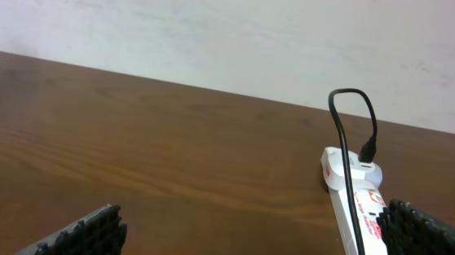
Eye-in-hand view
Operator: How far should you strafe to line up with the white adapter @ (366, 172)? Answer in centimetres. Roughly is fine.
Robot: Close to 15 cm right.
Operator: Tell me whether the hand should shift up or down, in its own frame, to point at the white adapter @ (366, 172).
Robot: It's down.
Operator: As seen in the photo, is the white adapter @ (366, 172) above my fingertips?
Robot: Yes.
